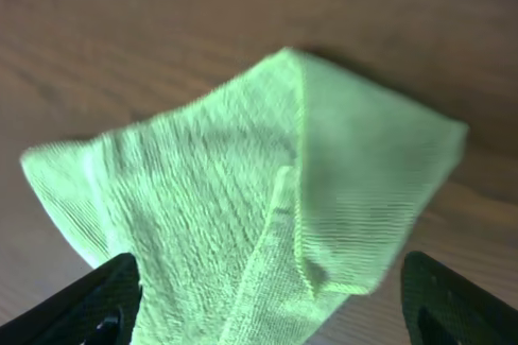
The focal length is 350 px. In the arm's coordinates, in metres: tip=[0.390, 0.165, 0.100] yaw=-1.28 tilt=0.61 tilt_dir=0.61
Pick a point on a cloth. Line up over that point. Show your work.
Cloth: pixel (246, 185)
Where the gripper would land: (304, 241)
Offset right in the image ≈ -0.036 m
Offset up in the image ≈ 0.032 m
Image right, in the arm's axes = (cos(yaw), sin(yaw)) = (cos(-1.28), sin(-1.28)) = (0.287, -0.958)
Image up, in the arm's axes = (-sin(yaw), cos(yaw)) = (0.958, 0.287)
Move = offset right × image right + offset up × image up = -0.036 × (0.287, -0.958) + 0.032 × (0.958, 0.287) = (0.020, 0.044) m
New position = tip + move = (0.390, 0.165) + (0.020, 0.044) = (0.410, 0.209) m
Length of the move = √(0.020² + 0.044²) = 0.048 m
Lined up to begin with (within 0.02 m)? 0.048 ≥ 0.02, so no
